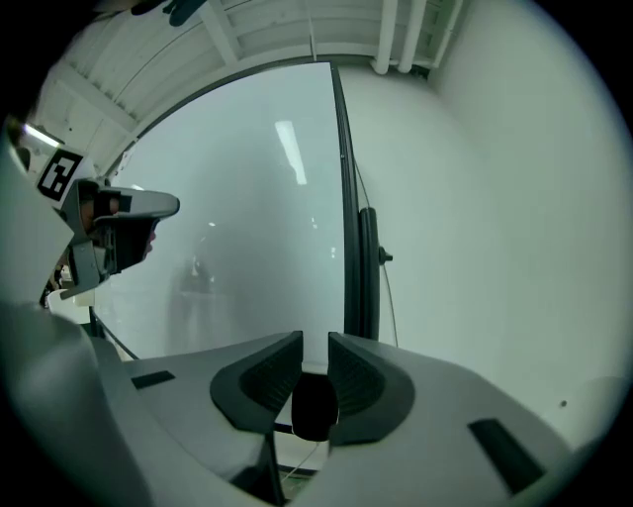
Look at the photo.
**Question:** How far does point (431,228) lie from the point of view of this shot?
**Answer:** roughly 490 mm

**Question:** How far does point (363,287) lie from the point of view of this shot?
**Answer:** roughly 168 mm

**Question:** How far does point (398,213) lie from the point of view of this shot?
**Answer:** roughly 507 mm

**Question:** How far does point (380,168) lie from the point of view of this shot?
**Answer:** roughly 540 mm

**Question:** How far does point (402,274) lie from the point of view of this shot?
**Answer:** roughly 473 mm

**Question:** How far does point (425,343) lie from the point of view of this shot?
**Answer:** roughly 432 mm

